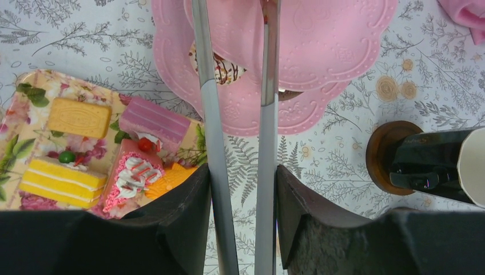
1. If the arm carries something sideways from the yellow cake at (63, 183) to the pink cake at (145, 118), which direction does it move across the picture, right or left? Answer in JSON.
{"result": "right"}
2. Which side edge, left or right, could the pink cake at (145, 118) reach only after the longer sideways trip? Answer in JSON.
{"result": "right"}
